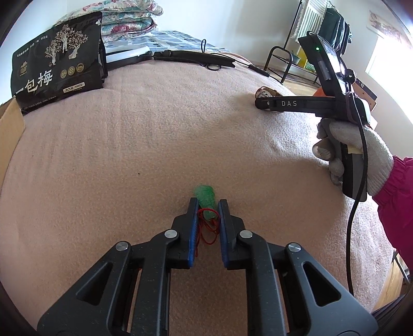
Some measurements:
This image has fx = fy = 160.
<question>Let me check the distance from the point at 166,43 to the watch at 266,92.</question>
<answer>Around 603 millimetres</answer>
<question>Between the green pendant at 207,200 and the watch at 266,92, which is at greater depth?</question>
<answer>The watch</answer>
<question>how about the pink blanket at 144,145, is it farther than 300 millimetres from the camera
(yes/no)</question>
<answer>No</answer>
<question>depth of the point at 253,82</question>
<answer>Around 324 millimetres</answer>
